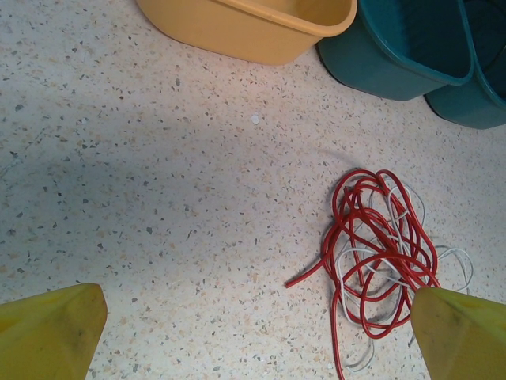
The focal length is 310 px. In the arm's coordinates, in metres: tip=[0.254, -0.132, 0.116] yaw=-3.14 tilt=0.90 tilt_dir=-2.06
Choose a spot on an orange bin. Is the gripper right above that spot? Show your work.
Orange bin: pixel (267, 32)
Spot straight below the gripper: (167, 292)
Gap right in the image: about 0.037 m
Gap up in the image: about 0.164 m
Image right, in the arm's axes = (cos(yaw), sin(yaw)) = (cos(-3.14), sin(-3.14)) = (-1.000, -0.002)
Image up, in the arm's axes = (-sin(yaw), cos(yaw)) = (0.002, -1.000)
Move = gap right * image right + gap up * image up = 0.037 * (-1.000, -0.002) + 0.164 * (0.002, -1.000) = (-0.037, -0.164) m
Target = tip + move = (0.254, -0.132) + (-0.037, -0.164) = (0.217, -0.296) m
Length of the move = sqrt((-0.037)^2 + (-0.164)^2) = 0.168 m
Lined up (within 0.02 m)? 0.168 >= 0.02, so no
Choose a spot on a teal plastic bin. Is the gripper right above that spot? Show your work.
Teal plastic bin: pixel (428, 36)
Spot straight below the gripper: (167, 292)
Gap right in the image: about 0.258 m
Gap up in the image: about 0.274 m
Image right, in the arm's axes = (cos(yaw), sin(yaw)) = (cos(-3.14), sin(-3.14)) = (-1.000, -0.002)
Image up, in the arm's axes = (-sin(yaw), cos(yaw)) = (0.002, -1.000)
Move = gap right * image right + gap up * image up = 0.258 * (-1.000, -0.002) + 0.274 * (0.002, -1.000) = (-0.257, -0.275) m
Target = tip + move = (0.254, -0.132) + (-0.257, -0.275) = (-0.003, -0.407) m
Length of the move = sqrt((-0.257)^2 + (-0.275)^2) = 0.376 m
Lined up (within 0.02 m)? 0.376 >= 0.02, so no
